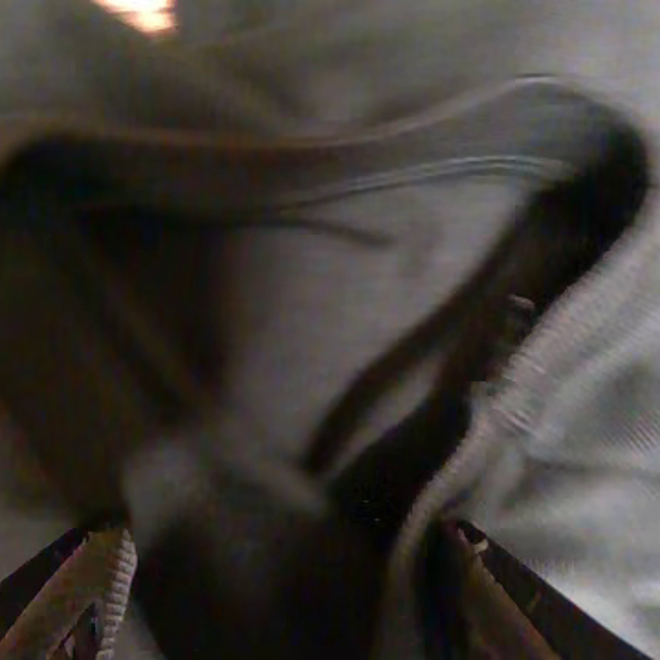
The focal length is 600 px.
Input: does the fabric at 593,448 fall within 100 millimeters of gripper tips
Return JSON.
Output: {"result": true}
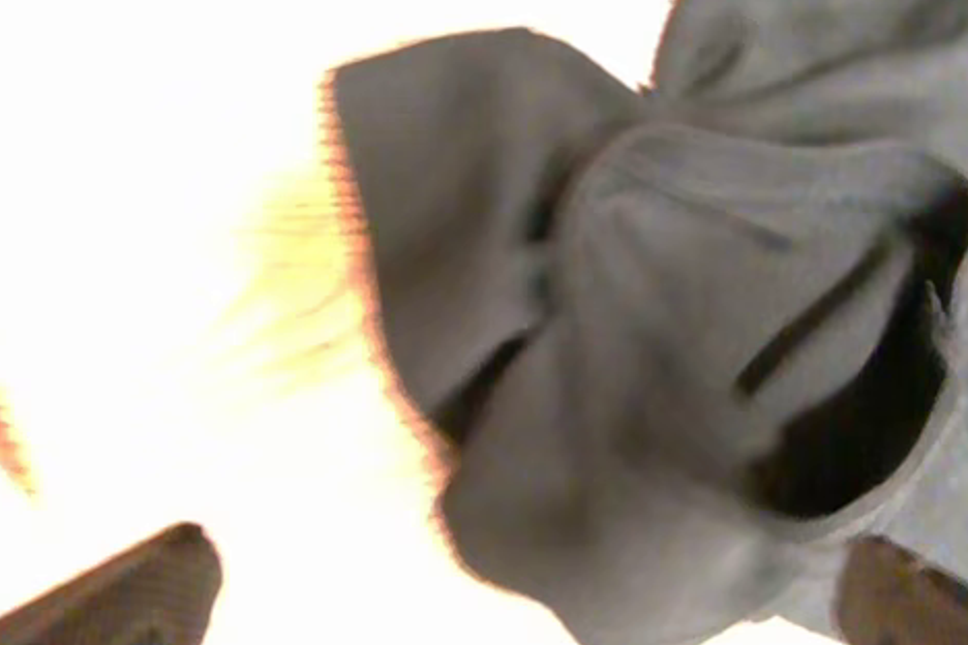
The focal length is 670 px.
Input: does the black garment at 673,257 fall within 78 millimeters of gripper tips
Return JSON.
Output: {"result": false}
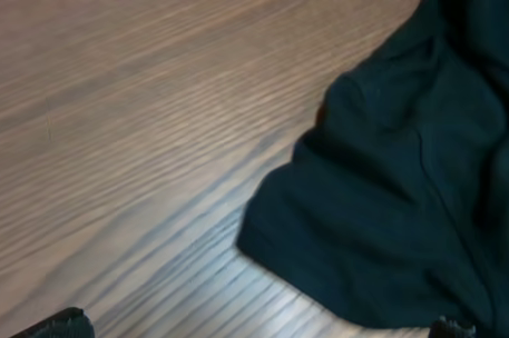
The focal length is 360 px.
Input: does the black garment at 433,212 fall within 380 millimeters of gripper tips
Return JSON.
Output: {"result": true}
